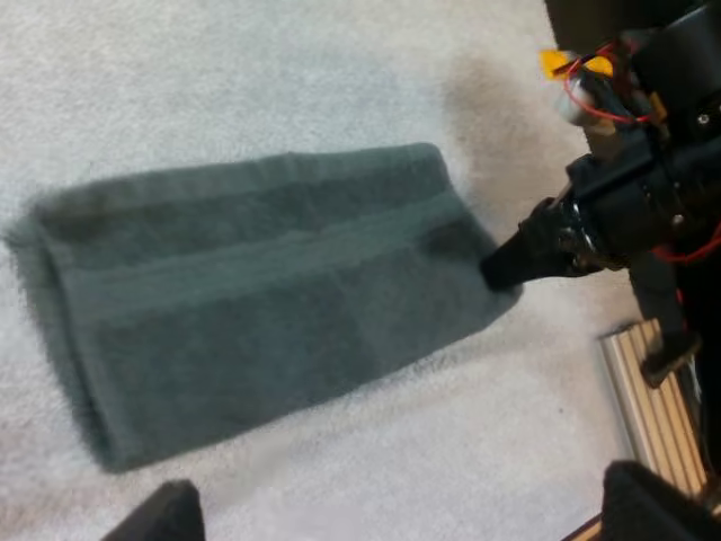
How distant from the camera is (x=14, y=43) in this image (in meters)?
0.304

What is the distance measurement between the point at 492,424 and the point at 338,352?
0.143 meters

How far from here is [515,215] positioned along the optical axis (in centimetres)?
53.4

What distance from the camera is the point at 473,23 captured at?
54.5 centimetres

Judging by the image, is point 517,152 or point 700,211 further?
point 517,152

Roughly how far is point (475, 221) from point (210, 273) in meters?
0.220

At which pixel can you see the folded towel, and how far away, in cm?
(247, 293), 35.7 cm

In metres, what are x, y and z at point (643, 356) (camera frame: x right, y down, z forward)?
(0.227, 0.063, 0.585)

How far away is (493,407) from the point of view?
47.6cm

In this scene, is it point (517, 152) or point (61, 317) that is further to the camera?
point (517, 152)

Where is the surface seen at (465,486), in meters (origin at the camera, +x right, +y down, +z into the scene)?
(0.058, 0.130, 0.440)

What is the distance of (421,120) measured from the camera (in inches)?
18.90

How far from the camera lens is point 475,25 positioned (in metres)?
0.547

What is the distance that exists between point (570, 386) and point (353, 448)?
226 millimetres

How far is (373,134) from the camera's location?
1.459ft

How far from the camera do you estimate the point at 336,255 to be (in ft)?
1.323

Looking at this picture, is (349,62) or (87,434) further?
(349,62)

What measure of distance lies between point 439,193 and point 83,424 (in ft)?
0.916
